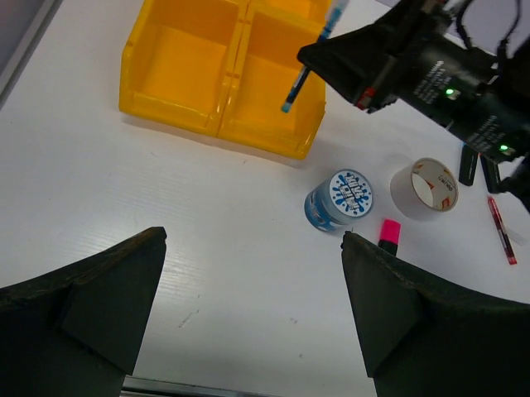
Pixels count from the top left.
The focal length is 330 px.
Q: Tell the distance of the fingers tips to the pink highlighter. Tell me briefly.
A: I'd put it at 35.0cm.
